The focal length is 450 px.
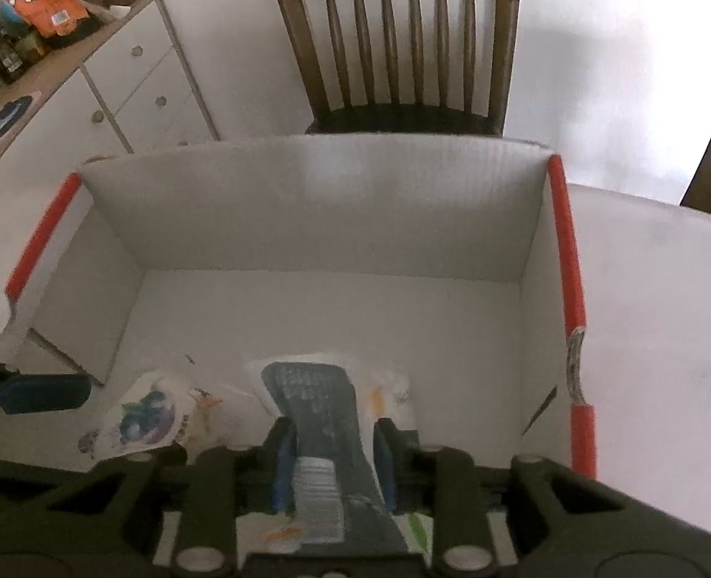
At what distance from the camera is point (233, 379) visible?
0.25m

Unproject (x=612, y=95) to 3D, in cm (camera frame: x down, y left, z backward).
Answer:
(-40.5, -52.8, -75.9)

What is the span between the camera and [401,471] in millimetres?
94

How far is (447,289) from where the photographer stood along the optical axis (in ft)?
0.85

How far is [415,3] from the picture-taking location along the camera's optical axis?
0.71 metres

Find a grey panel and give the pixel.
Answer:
(315, 394)

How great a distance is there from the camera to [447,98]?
0.86 metres

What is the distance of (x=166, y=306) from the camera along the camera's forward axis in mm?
284

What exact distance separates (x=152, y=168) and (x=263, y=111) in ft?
3.06

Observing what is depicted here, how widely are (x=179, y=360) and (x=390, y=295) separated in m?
0.13

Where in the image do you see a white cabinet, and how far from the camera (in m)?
[126,77], 0.646 m

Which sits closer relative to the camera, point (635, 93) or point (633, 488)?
point (633, 488)

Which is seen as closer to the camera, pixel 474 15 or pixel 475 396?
pixel 475 396

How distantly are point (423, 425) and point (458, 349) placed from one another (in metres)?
0.05

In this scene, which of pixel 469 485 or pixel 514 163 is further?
pixel 514 163

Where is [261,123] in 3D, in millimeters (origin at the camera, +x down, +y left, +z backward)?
(-435, 240, -1114)

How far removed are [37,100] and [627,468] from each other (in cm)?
78.7

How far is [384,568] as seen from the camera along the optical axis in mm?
53

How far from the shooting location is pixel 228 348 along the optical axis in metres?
0.26
